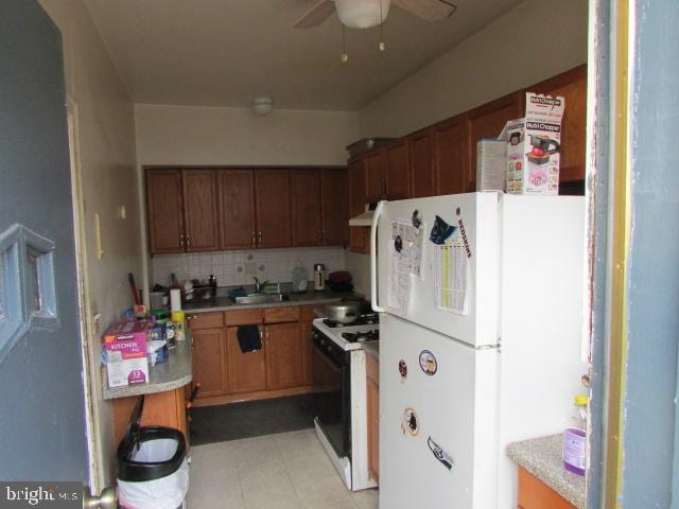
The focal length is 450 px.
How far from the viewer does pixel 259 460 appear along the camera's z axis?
9.70 feet

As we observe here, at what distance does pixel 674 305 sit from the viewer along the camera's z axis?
1.23ft

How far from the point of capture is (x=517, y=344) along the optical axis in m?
1.42

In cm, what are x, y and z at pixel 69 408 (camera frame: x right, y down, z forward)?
(-47, 27, 79)

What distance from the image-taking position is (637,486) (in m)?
0.41

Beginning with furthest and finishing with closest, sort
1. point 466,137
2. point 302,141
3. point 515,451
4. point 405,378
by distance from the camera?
point 302,141 → point 466,137 → point 405,378 → point 515,451

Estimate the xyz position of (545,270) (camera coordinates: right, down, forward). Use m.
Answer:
(0.65, 0.05, 1.44)

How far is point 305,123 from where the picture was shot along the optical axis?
4.23m

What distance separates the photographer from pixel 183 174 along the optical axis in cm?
407

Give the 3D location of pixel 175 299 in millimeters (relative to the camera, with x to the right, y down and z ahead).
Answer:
(-1222, 336, 3387)

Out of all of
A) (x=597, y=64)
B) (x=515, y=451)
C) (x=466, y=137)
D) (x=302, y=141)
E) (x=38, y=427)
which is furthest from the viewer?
(x=302, y=141)

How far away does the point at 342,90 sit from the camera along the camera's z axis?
3.64 meters

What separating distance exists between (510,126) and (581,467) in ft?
3.47

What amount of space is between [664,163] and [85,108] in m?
2.27

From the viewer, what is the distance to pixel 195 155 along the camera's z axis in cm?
397

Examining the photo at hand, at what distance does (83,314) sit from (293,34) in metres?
1.79

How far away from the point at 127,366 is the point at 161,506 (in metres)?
0.61

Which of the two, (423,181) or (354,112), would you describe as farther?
(354,112)

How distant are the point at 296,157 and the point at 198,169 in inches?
35.0

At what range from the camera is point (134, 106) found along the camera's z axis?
3.81 metres

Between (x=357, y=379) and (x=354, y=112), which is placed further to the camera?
(x=354, y=112)

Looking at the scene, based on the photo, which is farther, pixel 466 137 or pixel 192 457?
pixel 192 457

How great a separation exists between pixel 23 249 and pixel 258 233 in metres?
3.66
